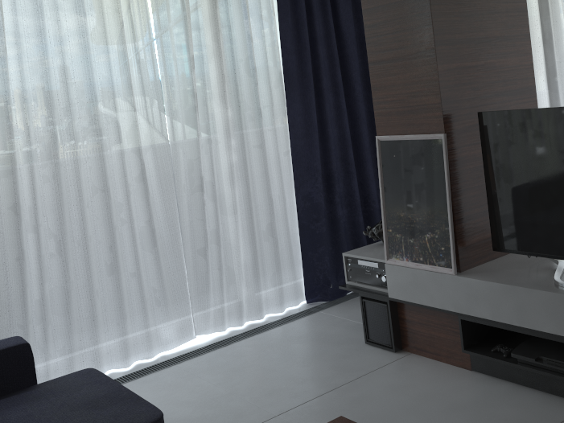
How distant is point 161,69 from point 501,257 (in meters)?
2.31

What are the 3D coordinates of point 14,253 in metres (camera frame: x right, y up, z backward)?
(-1.43, -0.22, -3.97)

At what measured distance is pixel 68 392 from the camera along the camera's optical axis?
3301 mm

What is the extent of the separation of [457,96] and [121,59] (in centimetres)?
200

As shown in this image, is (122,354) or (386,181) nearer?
(386,181)

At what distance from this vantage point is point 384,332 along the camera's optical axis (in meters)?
4.06

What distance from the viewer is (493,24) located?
3.63 meters

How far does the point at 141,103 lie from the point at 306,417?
2.08m

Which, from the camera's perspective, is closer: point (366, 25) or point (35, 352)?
point (366, 25)

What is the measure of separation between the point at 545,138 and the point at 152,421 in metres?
2.06

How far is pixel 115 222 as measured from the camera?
14.1 ft

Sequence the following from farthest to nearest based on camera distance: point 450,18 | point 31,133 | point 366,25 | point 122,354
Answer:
point 122,354 > point 31,133 > point 366,25 > point 450,18

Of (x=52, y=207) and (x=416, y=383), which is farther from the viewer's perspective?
(x=52, y=207)

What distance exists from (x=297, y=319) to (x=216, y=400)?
118 centimetres

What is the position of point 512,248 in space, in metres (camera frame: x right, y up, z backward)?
(1.12, -0.18, -3.46)

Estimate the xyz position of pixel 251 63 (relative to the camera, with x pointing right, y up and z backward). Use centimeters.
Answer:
(-21, 99, -471)

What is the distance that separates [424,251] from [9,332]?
2257mm

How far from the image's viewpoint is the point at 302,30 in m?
4.93

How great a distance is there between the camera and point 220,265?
471 centimetres

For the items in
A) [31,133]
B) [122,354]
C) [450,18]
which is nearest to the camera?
[450,18]

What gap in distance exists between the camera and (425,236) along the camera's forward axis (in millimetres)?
3670

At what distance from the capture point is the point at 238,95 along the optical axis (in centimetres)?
470

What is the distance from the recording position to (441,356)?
3807 mm
